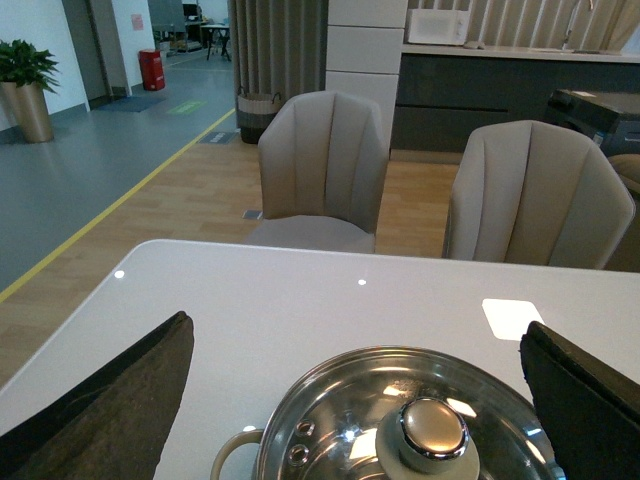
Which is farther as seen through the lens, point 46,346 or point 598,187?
point 598,187

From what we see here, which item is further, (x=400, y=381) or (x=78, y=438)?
(x=400, y=381)

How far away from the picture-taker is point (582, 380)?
79mm

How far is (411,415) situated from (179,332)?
21.7cm

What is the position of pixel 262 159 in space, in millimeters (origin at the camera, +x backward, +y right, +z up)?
(-1464, -207, 316)

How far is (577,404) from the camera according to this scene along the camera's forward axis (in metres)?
0.081

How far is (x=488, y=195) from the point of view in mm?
1155

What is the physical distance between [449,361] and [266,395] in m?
0.241

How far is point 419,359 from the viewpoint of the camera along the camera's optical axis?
14.91 inches

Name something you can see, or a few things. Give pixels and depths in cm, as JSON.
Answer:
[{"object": "knob", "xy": [432, 433], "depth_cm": 25.3}]

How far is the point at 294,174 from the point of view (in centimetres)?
153.7

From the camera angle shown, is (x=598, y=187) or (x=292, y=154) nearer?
(x=598, y=187)

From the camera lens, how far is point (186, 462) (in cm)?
41.9

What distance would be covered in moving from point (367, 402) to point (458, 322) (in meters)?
0.321

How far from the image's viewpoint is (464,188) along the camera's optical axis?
1.122m

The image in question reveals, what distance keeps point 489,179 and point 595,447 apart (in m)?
1.174

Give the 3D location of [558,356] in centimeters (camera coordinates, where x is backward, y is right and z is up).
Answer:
(-8.6, 5.2, -2.4)

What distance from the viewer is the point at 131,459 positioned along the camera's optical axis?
0.075 metres
